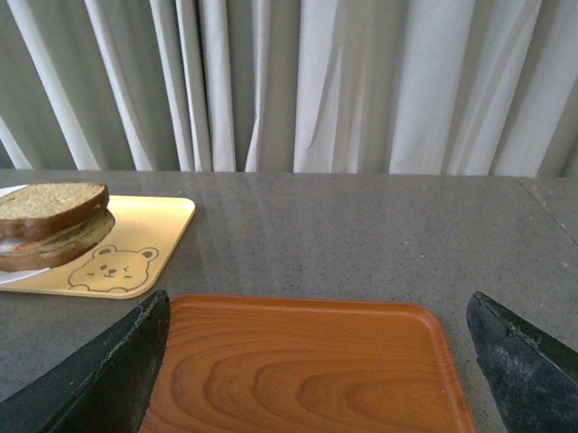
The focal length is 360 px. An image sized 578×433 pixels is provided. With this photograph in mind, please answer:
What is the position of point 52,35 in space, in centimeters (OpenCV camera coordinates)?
(-39.6, -31.0, 59.6)

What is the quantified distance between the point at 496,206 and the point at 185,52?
1.858 ft

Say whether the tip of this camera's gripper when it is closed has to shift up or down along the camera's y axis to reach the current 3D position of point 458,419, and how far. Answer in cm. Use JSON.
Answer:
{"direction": "down", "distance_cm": 14.6}

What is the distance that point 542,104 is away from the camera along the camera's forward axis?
1.909 ft

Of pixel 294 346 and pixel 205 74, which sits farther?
pixel 205 74

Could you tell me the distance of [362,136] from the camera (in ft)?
2.123

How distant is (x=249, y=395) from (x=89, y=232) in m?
0.260

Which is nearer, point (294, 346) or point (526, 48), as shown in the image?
point (294, 346)

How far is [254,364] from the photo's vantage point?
0.349 metres

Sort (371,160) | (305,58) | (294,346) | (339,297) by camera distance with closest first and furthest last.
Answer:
1. (294,346)
2. (339,297)
3. (305,58)
4. (371,160)

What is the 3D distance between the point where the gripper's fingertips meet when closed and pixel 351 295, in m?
0.340

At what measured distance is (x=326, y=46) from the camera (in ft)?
1.783

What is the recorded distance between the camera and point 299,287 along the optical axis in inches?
17.37

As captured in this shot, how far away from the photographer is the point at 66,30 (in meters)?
0.607

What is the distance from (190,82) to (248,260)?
330mm

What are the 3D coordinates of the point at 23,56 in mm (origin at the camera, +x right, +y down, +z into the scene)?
(-475, -294, 636)

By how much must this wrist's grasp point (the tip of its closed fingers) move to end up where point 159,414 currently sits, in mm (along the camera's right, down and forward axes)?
(-121, 146, 210)

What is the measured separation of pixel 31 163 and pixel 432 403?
83.4 cm

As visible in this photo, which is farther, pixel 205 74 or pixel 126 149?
pixel 126 149

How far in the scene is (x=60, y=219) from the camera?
38.2 centimetres

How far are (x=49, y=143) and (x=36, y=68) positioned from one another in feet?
0.547

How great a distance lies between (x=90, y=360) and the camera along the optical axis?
2.76 inches

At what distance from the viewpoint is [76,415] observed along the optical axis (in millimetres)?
62

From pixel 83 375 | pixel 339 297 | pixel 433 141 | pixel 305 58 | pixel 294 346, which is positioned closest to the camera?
pixel 83 375

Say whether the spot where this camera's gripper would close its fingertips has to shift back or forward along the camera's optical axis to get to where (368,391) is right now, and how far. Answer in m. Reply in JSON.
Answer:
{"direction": "forward", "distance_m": 0.224}

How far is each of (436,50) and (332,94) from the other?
0.167 meters

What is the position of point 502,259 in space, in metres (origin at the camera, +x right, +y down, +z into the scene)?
(0.285, 0.052, 0.477)
